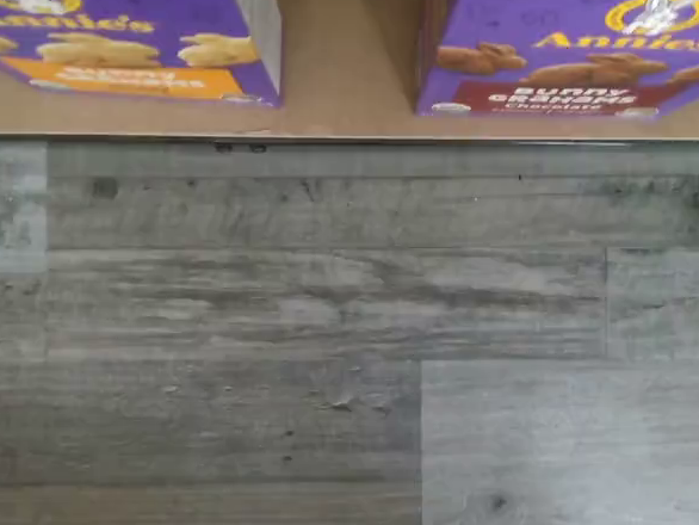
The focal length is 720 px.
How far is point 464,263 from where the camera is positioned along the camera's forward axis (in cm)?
48.2

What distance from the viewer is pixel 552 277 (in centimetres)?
48.1

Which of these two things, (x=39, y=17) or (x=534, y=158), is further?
(x=534, y=158)

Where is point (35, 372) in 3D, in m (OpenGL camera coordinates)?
(-0.208, -0.073, -0.483)

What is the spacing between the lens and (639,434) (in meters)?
0.480

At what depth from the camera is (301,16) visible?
413 millimetres

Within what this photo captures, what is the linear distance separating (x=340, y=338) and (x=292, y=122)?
0.150 meters

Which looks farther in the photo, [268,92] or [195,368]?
[195,368]

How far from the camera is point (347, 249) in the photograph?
0.483 meters

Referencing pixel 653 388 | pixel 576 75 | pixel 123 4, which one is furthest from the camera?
pixel 653 388

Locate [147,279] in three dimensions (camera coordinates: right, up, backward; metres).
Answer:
(-0.134, -0.012, -0.483)

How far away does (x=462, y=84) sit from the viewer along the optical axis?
0.336m

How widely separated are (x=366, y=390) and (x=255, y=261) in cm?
11.4

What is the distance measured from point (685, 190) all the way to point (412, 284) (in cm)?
19.4

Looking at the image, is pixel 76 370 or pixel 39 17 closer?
pixel 39 17

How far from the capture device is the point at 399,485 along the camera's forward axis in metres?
0.481

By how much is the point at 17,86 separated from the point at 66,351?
172 millimetres

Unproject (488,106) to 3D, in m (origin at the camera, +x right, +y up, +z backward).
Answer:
(0.073, 0.082, -0.380)

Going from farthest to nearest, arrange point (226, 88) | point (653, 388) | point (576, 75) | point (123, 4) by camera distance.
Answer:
point (653, 388)
point (226, 88)
point (576, 75)
point (123, 4)

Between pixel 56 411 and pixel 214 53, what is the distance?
291 mm

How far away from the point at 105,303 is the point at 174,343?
2.07 inches

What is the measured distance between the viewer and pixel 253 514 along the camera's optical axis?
48.2cm

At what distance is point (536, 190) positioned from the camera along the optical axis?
48.2 cm
